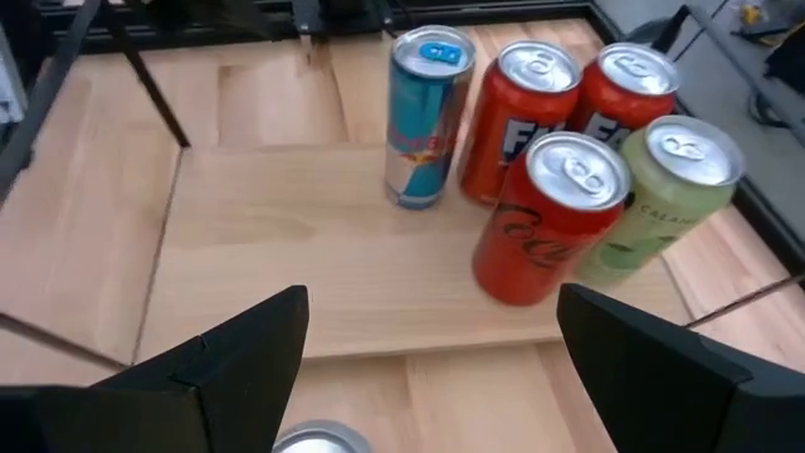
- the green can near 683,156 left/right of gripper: right
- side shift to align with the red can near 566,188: right: 8 centimeters
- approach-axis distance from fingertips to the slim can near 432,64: 17 centimeters
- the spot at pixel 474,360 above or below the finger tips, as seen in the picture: below
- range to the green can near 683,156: 23 centimeters
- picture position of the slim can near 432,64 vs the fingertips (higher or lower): higher
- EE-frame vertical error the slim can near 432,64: up: 6 centimeters
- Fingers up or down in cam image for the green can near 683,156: up
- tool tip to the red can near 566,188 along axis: 11 centimeters
